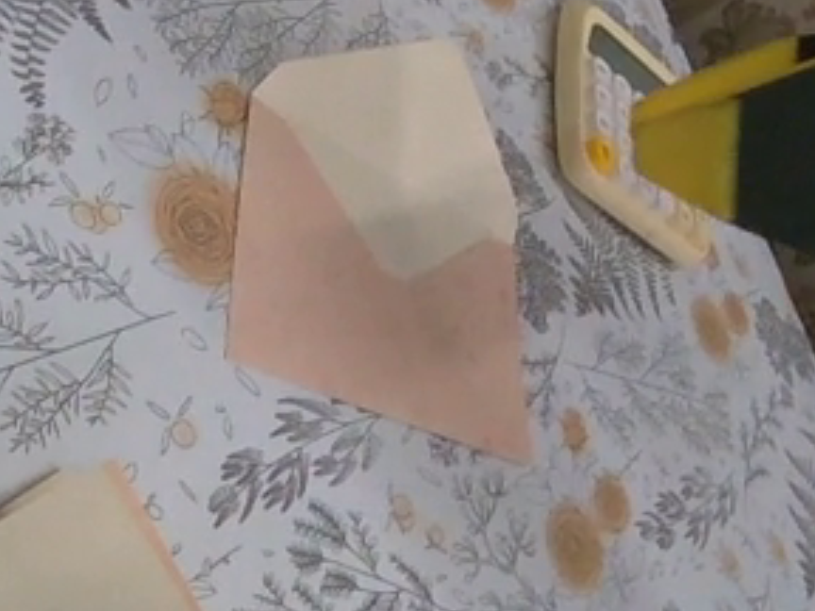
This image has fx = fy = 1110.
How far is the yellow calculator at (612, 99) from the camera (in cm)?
62.5
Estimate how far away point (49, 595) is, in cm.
27.6
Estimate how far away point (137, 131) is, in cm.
38.5
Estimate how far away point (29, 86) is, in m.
0.358
